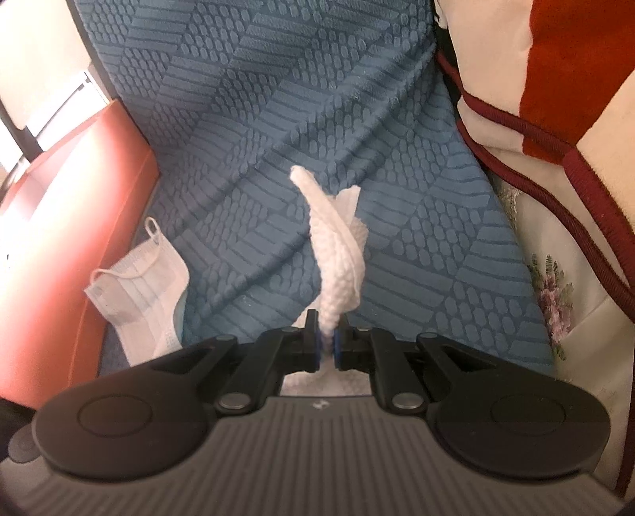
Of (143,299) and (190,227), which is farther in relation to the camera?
(190,227)

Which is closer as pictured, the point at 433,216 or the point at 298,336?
the point at 298,336

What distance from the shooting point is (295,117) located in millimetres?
278

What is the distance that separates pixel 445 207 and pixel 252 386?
206mm

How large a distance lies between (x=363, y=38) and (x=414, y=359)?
276 mm

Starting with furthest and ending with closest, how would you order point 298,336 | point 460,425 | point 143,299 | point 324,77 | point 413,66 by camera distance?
point 324,77 → point 413,66 → point 143,299 → point 298,336 → point 460,425

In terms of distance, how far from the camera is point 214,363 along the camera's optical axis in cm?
7.1

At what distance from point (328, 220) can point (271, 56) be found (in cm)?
22.3

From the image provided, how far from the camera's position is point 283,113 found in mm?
281

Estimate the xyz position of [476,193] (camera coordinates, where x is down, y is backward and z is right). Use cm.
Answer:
(-4.3, -21.2, 12.5)

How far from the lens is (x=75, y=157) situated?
206 mm

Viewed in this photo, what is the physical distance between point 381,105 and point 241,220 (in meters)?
0.166

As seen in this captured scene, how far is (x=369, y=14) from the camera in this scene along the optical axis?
8.18 inches

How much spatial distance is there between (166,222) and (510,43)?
0.340 meters

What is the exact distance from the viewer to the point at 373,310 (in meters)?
0.191

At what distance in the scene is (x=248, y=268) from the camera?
22.4cm

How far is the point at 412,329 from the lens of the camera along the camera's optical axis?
178 mm

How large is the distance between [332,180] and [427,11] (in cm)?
19.4

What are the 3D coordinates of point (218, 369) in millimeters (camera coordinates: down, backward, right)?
(33, -71, -28)

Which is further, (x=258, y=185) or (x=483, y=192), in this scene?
(x=258, y=185)

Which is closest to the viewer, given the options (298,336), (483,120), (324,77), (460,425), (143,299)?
(460,425)

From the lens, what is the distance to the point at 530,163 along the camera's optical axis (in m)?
0.159

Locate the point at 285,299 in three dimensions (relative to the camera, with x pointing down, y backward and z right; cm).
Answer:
(3.8, -20.7, -2.6)
